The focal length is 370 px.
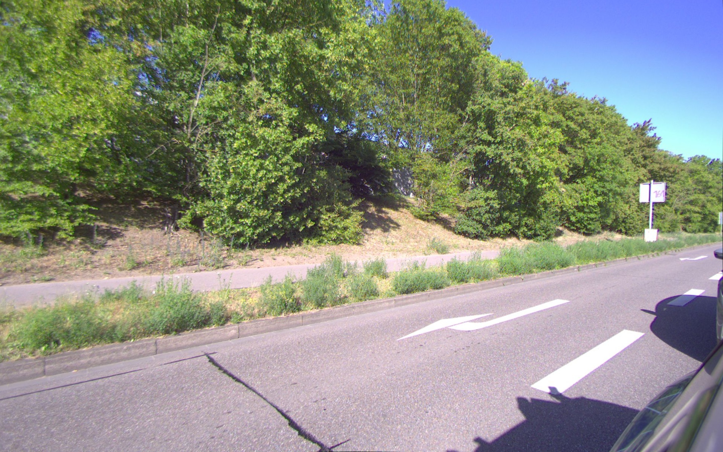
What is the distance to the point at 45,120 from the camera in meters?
7.68

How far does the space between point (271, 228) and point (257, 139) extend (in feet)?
8.10

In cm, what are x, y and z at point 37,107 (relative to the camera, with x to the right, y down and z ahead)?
(-661, -227, 774)

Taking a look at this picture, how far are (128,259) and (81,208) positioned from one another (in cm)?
224

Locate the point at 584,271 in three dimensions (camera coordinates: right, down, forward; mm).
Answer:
(7652, 1590, 12571)

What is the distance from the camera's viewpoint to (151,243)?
945 cm

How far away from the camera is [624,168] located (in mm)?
28115

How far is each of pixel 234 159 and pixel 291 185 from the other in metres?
1.84

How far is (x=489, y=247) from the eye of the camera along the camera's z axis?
1719 centimetres

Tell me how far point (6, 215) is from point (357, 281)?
7675mm

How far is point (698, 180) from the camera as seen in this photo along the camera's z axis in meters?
56.4

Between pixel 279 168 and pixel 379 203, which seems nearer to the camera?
pixel 279 168

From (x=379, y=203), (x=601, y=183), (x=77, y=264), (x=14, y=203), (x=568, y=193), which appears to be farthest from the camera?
(x=601, y=183)

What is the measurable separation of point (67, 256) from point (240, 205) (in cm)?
380

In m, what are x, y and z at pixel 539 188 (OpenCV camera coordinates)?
(10.46, -1.83, 21.42)

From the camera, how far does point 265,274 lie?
8.47m

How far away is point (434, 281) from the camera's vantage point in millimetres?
7839

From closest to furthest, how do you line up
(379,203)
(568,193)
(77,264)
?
(77,264), (379,203), (568,193)

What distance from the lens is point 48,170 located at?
367 inches

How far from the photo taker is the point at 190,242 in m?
10.0

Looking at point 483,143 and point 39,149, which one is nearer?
point 39,149

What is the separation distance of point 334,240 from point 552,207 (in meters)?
14.8

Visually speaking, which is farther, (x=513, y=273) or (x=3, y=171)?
(x=513, y=273)
